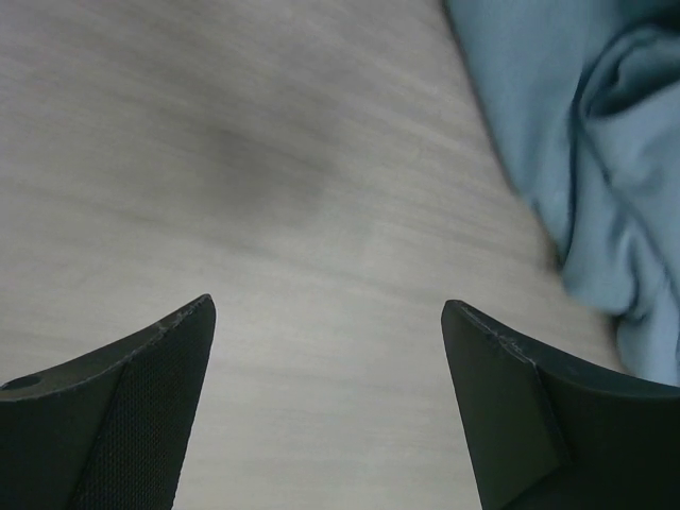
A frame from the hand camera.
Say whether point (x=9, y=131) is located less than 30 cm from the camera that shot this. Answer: Yes.
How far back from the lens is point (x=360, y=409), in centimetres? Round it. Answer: 26 cm.
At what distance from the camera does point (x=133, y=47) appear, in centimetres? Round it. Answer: 15 cm.
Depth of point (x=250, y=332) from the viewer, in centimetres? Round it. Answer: 21 cm.
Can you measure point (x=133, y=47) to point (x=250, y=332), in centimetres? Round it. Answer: 14 cm.
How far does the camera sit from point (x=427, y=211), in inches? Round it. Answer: 9 in.
